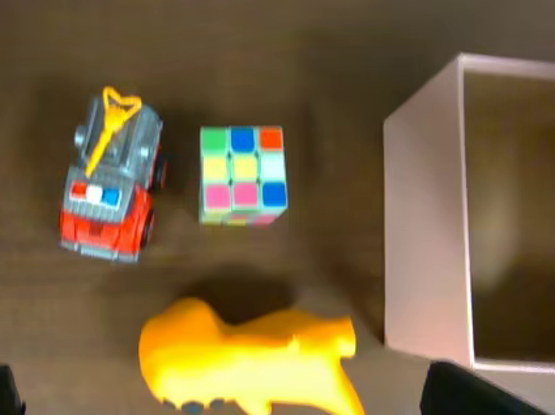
If a bug swapped left and right in a detector, which object would it wrongly call the right one, the truck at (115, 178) or the yellow toy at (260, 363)? -> the truck
Measuring horizontal pixel position from the image's left edge, is the truck farther from that edge than the colourful puzzle cube at (243, 196)? -> no
Using screen coordinates where y increases downward, is the dy needed to move a cursor from the yellow toy to the truck negative or positive? -> negative
